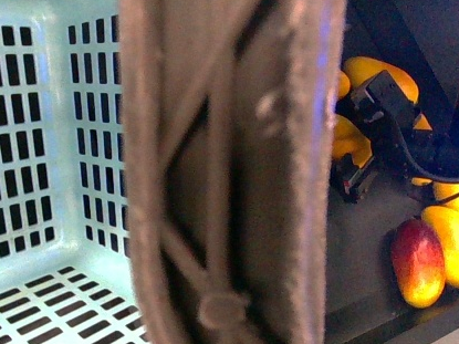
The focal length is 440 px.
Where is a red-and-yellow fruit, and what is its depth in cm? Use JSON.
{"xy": [416, 261], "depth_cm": 58.1}
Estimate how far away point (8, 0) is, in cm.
27.7
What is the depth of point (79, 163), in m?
0.330
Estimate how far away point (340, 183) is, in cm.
53.2
